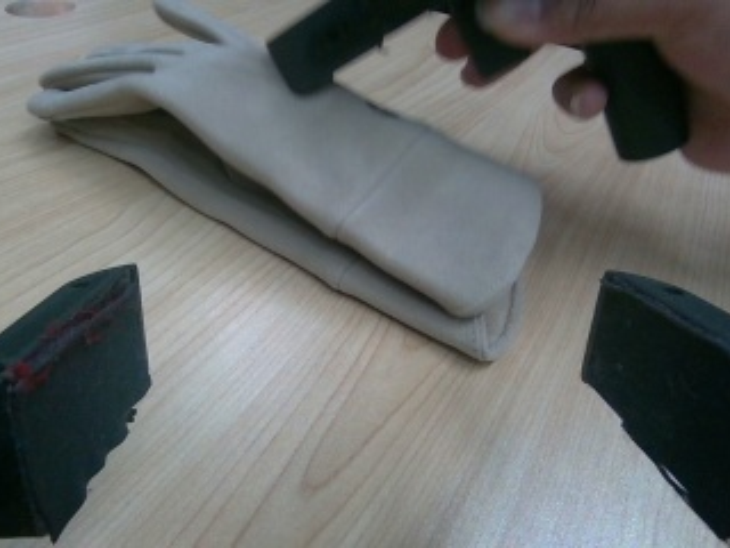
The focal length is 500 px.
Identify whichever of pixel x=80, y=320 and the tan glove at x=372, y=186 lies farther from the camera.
tan glove at x=372, y=186

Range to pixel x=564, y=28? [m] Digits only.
0.159

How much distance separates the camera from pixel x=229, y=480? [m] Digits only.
0.128

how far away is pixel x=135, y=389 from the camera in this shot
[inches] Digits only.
3.3

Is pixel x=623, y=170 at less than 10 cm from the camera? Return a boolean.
false

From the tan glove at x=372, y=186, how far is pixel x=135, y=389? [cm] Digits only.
12.1

